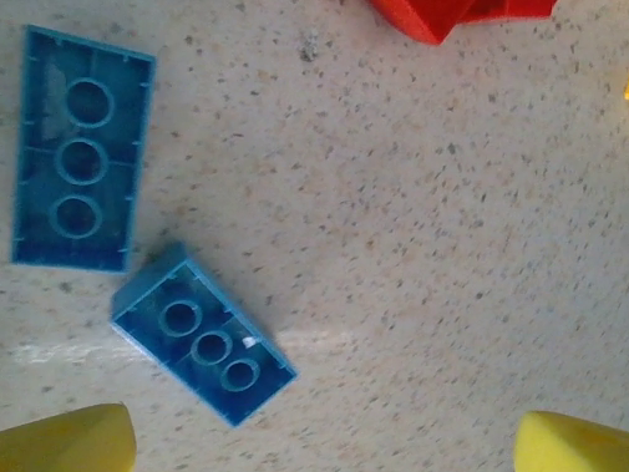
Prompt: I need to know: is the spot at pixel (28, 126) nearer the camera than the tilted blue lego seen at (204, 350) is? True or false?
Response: True

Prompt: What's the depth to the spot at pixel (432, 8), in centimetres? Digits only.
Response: 15.7

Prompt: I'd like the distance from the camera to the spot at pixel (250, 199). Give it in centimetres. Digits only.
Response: 17.8

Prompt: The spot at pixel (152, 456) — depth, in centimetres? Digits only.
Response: 19.5

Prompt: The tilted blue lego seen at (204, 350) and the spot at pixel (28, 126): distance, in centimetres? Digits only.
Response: 8.9

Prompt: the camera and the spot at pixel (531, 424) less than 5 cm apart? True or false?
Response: False

